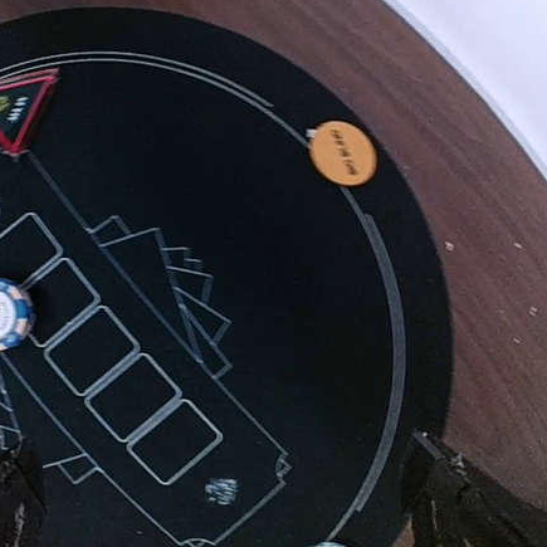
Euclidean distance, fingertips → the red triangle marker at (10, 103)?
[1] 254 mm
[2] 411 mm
[1]
